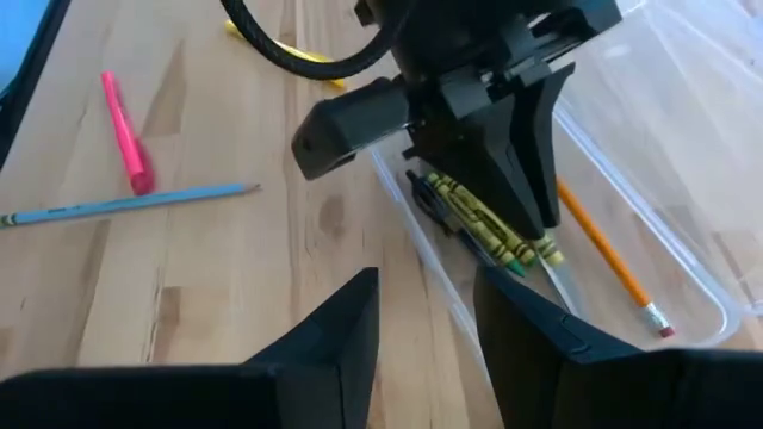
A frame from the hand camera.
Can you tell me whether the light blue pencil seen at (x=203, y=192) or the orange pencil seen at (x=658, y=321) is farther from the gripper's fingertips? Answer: light blue pencil
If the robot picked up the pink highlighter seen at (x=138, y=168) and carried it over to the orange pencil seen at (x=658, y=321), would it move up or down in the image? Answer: down
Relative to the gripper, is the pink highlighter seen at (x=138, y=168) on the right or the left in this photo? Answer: left
